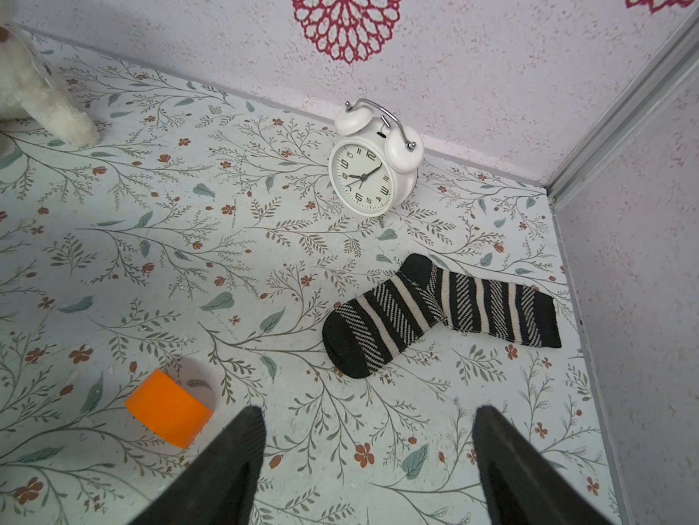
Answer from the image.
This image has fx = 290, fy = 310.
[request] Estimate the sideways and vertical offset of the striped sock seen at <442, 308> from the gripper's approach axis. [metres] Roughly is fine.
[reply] You'd move 0.09 m to the right and 0.13 m down.
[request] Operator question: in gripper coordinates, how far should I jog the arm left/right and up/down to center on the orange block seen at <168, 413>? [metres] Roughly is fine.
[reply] To center the orange block seen at <168, 413> on the tool axis, the gripper moves 0.16 m to the left and 0.12 m down.
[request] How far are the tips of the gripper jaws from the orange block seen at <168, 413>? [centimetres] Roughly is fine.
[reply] Looks like 22 cm.
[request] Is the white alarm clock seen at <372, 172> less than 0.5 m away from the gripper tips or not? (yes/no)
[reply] yes
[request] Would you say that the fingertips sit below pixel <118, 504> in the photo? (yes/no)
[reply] No.
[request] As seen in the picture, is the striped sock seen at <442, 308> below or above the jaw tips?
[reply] In the picture, the striped sock seen at <442, 308> is above the jaw tips.
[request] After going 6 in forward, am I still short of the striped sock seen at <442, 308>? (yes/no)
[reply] yes
